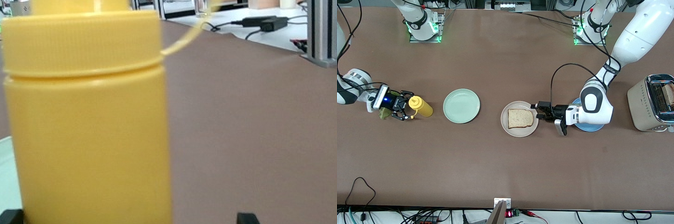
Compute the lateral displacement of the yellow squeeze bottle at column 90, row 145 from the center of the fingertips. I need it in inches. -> 0.4 left
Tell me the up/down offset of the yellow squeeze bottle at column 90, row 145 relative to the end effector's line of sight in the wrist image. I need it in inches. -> 1.9 up
